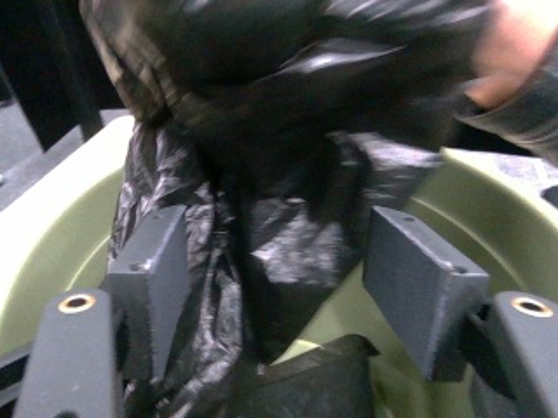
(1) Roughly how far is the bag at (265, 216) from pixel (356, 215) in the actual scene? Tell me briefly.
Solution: About 3.0 centimetres apart.
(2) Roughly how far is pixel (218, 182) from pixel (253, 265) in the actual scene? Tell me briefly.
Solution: About 3.2 centimetres apart.
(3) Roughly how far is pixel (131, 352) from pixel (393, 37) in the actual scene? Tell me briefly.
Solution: About 10.2 centimetres apart.
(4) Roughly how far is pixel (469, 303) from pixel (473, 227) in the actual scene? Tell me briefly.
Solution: About 13.2 centimetres apart.
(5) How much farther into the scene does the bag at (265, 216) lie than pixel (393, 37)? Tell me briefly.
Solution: Something like 2.3 centimetres.
